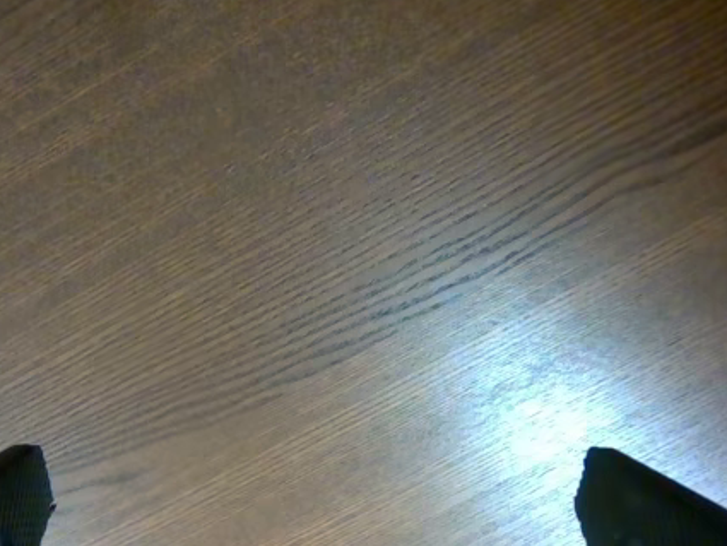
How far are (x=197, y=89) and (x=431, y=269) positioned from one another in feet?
0.393

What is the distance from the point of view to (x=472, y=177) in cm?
23.3

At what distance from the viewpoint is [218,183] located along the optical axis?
0.214 metres

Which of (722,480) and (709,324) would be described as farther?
(722,480)

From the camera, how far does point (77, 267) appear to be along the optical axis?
213 mm

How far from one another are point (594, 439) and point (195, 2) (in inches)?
10.46

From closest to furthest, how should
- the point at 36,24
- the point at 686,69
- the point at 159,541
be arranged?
the point at 36,24 → the point at 686,69 → the point at 159,541

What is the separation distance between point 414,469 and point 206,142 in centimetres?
18.0

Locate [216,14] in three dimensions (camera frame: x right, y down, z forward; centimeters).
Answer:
(-5.4, -9.4, 19.6)

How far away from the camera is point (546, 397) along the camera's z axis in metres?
0.273

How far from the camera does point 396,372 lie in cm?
25.4

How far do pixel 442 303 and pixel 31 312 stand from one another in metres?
0.173

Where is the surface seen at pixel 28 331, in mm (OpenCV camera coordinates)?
(-139, 24, 216)

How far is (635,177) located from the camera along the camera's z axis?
24.6 centimetres

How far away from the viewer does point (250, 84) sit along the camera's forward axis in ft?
0.673

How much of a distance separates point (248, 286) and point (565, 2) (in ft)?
0.544

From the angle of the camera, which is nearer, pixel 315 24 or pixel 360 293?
pixel 315 24

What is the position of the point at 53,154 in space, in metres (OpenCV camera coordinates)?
(-0.117, -0.045, 0.199)

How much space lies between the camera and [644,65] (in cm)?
23.2

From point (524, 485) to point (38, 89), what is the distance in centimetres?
28.0

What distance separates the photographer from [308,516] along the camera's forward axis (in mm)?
269

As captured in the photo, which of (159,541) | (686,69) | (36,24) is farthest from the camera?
(159,541)

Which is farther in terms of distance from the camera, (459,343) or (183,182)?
(459,343)
